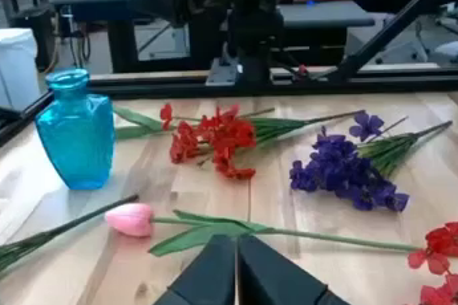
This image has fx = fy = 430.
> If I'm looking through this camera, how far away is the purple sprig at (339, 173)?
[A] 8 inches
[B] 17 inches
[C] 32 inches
[B] 17 inches
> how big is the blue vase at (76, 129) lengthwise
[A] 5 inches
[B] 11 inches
[A] 5 inches
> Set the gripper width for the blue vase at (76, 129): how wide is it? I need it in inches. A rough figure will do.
3 inches
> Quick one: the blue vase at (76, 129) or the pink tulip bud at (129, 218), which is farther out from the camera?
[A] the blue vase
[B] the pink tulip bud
[A] the blue vase
